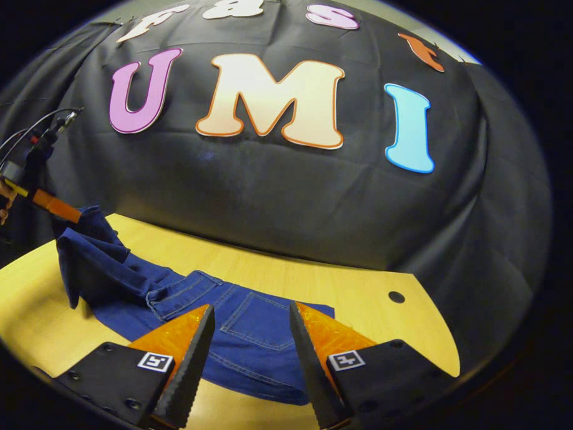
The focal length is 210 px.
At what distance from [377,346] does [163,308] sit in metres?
0.295

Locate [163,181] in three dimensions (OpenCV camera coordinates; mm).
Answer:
(-345, -111, 482)

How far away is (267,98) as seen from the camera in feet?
1.346

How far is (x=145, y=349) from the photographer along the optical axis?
60 mm

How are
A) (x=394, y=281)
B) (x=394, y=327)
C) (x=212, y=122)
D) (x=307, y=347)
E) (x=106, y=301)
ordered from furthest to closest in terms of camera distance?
(x=394, y=281), (x=212, y=122), (x=394, y=327), (x=106, y=301), (x=307, y=347)

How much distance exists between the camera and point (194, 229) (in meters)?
0.548

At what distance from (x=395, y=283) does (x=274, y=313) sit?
0.409 meters

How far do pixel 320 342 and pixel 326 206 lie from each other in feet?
1.423

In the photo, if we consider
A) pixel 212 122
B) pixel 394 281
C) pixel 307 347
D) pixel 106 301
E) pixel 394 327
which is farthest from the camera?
pixel 394 281

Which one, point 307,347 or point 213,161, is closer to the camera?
point 307,347

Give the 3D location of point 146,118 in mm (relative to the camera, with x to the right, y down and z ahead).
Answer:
(-371, -312, 390)

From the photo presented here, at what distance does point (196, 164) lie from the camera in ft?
1.520

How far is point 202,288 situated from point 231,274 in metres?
0.131

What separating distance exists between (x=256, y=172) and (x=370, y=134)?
0.312 m

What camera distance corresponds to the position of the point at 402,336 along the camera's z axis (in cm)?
29.8

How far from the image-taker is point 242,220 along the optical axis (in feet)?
1.730

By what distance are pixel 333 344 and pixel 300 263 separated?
473mm

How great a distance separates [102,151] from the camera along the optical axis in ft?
1.401

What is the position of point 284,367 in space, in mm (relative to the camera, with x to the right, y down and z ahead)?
(8, 238, 201)

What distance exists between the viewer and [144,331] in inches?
7.67

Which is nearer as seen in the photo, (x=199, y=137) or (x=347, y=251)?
(x=199, y=137)

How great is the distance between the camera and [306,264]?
1.807 feet

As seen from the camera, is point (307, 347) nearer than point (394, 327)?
Yes
